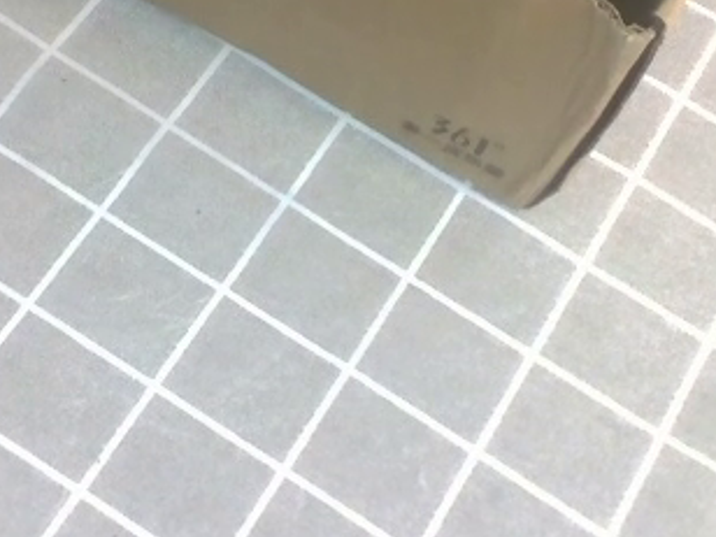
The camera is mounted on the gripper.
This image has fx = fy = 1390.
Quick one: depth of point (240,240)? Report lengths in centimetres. 46.2 centimetres.
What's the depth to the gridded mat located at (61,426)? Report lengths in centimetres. 43.0 centimetres.
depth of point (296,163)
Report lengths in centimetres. 47.6 centimetres.
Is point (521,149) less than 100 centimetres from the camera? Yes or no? Yes.
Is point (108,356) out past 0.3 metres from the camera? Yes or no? Yes.
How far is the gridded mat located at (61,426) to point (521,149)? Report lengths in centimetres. 16.7 centimetres.
